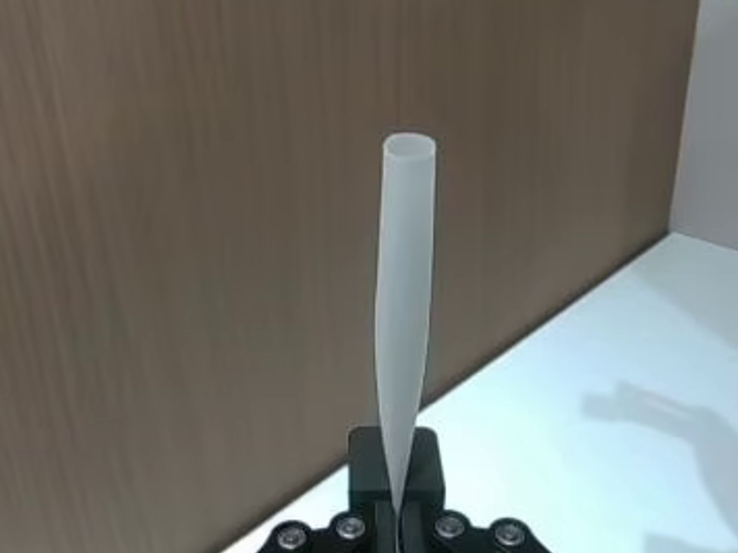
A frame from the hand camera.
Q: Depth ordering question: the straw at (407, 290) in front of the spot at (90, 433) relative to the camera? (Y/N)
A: Y
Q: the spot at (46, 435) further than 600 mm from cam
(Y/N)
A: N
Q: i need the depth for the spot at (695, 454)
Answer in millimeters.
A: The camera is 514 mm from the spot at (695, 454).
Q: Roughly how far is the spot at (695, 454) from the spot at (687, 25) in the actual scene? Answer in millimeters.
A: About 368 mm.
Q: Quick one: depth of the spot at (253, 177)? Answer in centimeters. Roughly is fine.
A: 39 cm.
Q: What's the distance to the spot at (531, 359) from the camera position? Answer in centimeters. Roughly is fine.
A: The spot at (531, 359) sits about 61 cm away.
